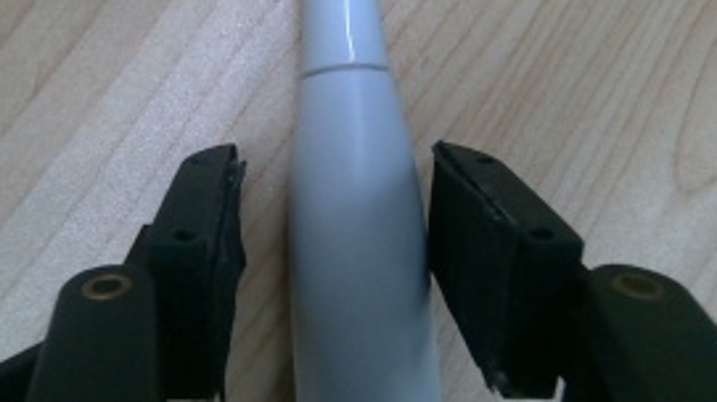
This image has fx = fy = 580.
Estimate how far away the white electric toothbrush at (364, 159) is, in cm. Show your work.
Actual span ≈ 1.9 cm
Opposite edges: (293, 164), (414, 156)
Span in pixels = √((414 − 293)² + (164 − 156)²) = 121 px
Distance from the camera = focal length × actual span ÷ span in pixels = 580 × 1.9 ÷ 121 = 9.1 cm
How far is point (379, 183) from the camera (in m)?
0.087
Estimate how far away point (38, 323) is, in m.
0.109
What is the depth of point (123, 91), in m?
0.113
